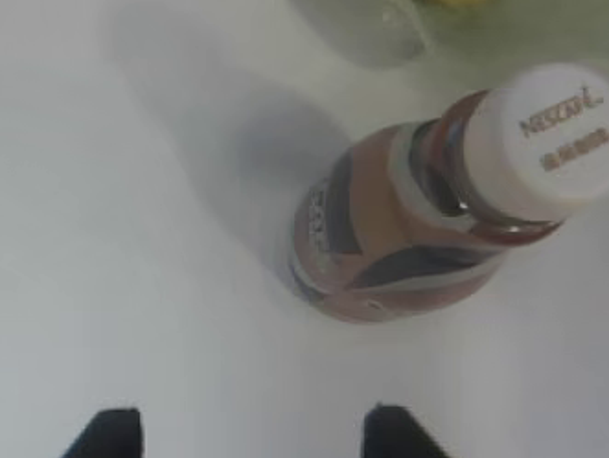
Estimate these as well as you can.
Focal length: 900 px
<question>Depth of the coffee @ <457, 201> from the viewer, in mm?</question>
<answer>217</answer>
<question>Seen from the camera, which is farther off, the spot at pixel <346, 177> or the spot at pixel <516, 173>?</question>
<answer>spot at pixel <346, 177></answer>
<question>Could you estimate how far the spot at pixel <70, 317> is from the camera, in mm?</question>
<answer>326</answer>
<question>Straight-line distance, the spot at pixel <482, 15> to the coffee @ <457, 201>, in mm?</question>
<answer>178</answer>
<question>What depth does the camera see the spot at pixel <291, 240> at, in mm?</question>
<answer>341</answer>
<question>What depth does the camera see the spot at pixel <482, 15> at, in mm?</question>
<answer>372</answer>
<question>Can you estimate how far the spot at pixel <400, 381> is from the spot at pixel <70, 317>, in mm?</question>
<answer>127</answer>
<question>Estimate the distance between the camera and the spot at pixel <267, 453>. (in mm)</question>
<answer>333</answer>
